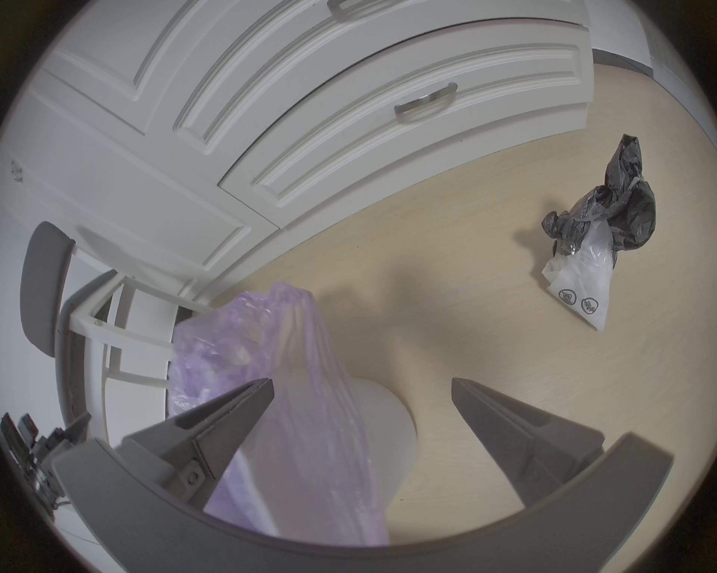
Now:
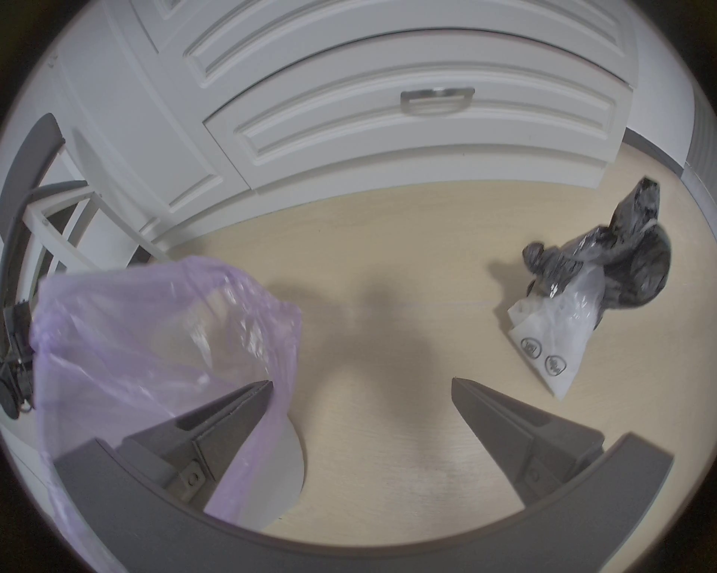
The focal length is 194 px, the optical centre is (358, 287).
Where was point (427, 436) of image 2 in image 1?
[506, 389]
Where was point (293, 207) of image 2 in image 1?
[322, 232]
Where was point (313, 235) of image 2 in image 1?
[354, 252]
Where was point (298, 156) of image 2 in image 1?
[317, 188]
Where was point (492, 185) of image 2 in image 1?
[493, 158]
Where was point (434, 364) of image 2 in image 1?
[495, 331]
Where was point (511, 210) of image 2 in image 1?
[518, 178]
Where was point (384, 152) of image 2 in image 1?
[392, 161]
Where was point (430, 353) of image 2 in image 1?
[490, 323]
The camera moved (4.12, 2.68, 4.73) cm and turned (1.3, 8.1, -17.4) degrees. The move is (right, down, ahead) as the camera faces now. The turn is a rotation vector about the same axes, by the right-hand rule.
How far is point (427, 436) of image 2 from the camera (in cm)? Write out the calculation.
Match in image 1: (506, 389)
Lens distortion: too large to triangulate
Depth: about 16.3 cm
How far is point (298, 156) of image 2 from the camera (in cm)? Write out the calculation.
Match in image 1: (317, 188)
Lens distortion: too large to triangulate
Depth: about 31.3 cm
